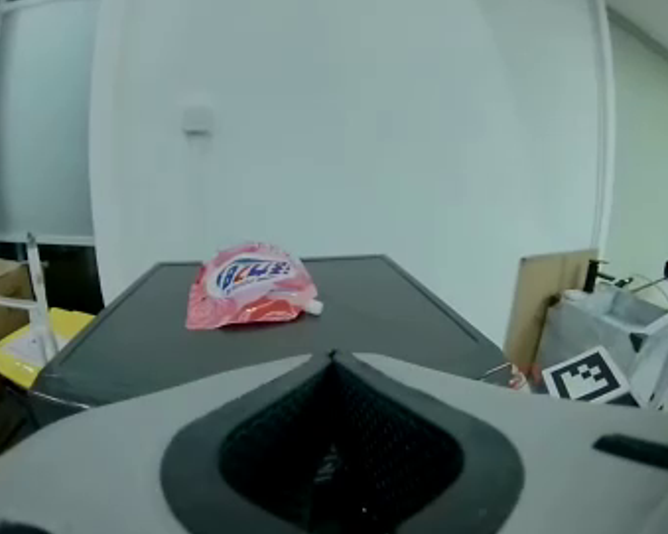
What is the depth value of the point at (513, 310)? 131.9 cm
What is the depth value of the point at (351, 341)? 41.6 cm
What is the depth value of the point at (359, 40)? 81.1 cm
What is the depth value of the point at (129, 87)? 71.4 cm
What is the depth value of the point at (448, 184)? 105.3 cm
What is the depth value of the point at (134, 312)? 44.9 cm
